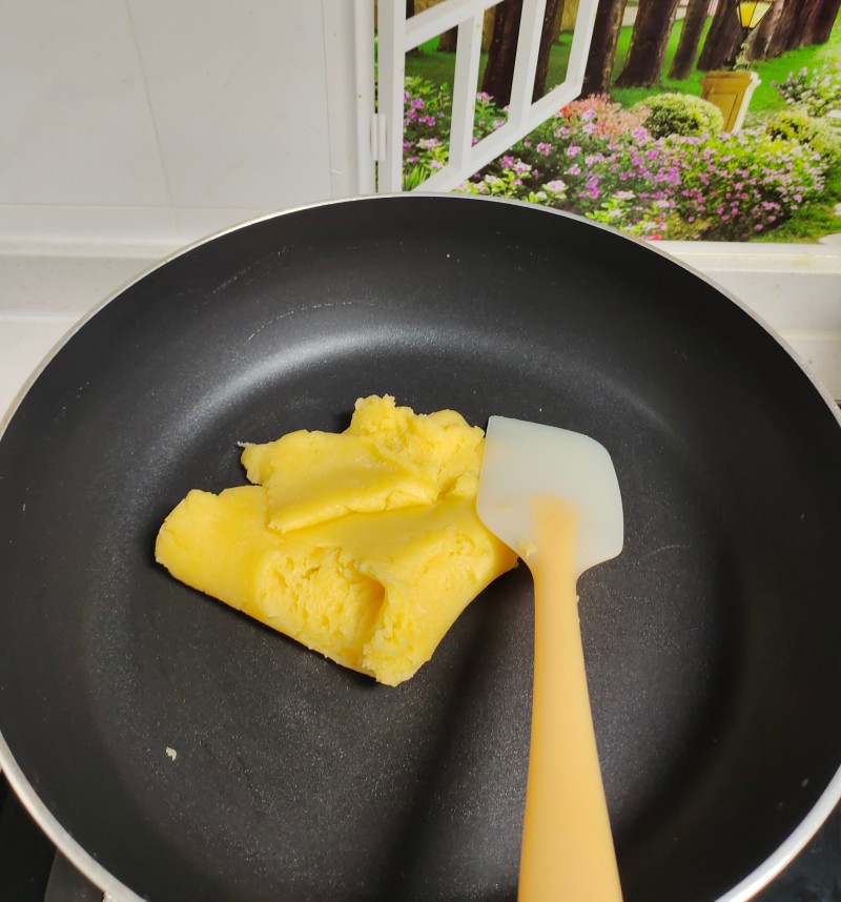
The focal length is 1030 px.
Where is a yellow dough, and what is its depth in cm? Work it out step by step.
Pixel: (348, 537)
Endpoints: (159, 559), (477, 521)
Apparent span = √((477 − 159)² + (559 − 521)²) = 320 px
Real span ≈ 11.6 cm
Depth = focal length × real span / apparent span = 1030 × 11.6 / 320 = 37.3 cm
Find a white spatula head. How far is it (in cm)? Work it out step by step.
Pixel: (550, 475)
Endpoints: (485, 444), (621, 536)
Apparent span = √((621 − 485)² + (536 − 444)²) = 164 px
Real span ≈ 6.3 cm
Depth = focal length × real span / apparent span = 1030 × 6.3 / 164 = 39.6 cm
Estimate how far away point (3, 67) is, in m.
0.457
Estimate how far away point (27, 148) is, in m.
0.494
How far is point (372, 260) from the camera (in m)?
0.452
